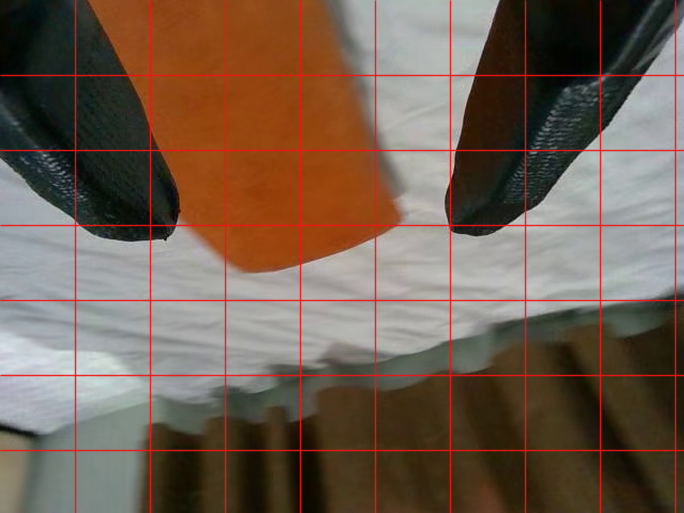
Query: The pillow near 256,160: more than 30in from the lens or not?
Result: No.
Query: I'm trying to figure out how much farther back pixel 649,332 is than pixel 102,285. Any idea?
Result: 9.0in.
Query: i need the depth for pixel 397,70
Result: 16.1in.
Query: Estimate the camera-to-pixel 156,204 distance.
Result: 3.6in.
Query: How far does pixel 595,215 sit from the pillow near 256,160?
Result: 21.0in.
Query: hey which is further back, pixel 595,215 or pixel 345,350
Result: Pixel 345,350.
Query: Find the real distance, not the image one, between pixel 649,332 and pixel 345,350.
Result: 23.8in.
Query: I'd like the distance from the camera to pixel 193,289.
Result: 26.1in.
